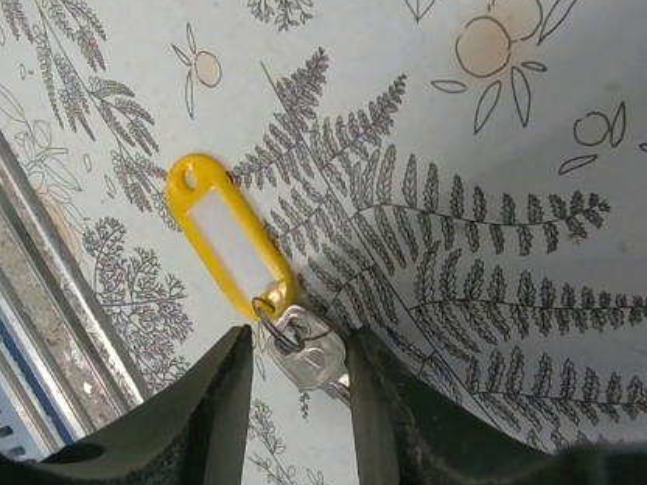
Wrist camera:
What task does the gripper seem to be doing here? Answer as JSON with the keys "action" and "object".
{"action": "grasping", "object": "key with a yellow tag"}
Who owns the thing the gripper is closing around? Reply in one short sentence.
The photo doesn't show who owns it.
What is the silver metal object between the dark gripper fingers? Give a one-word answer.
Key
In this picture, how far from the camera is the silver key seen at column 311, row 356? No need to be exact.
Around 159 mm
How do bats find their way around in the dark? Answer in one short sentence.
Most bats use echolocation, making sounds and listening for the echoes.
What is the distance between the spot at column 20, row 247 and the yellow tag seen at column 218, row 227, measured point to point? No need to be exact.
Around 100 mm
